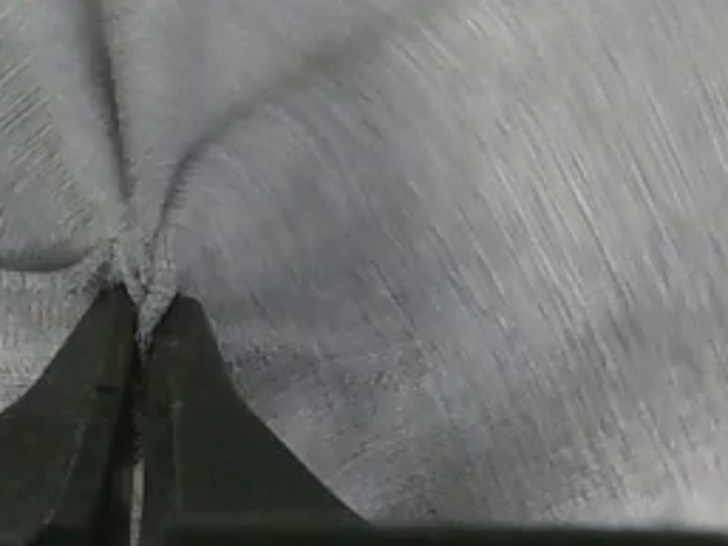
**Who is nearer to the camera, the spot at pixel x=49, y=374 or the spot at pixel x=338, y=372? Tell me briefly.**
It looks like the spot at pixel x=49, y=374 is nearer.

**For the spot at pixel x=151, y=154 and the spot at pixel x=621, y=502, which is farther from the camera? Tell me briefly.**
My answer is the spot at pixel x=621, y=502.

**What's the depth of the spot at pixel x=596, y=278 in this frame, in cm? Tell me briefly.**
Its depth is about 15.8 centimeters.

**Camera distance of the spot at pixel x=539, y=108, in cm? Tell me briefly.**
Around 14.3 centimeters.

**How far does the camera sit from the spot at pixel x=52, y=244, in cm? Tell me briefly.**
14.4 centimeters.

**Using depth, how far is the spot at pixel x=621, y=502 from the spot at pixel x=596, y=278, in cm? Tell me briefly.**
Roughly 4.2 centimeters.

